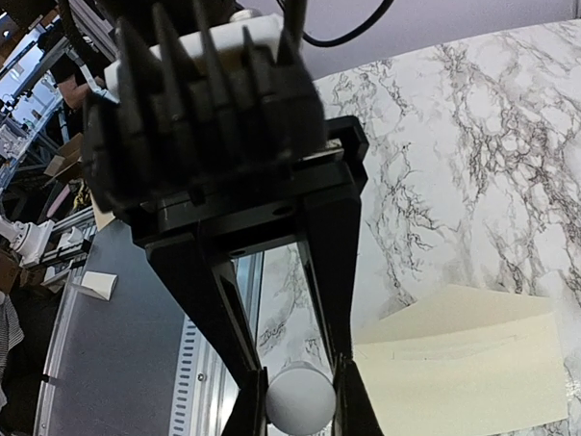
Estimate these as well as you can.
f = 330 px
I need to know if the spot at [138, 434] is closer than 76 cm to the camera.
Yes
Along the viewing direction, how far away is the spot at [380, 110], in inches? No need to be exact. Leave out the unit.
20
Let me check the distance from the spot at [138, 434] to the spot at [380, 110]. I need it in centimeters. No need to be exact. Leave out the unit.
63
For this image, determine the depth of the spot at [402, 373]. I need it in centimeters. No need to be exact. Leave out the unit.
30
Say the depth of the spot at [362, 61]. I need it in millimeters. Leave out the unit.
642
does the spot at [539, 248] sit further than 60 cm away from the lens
No
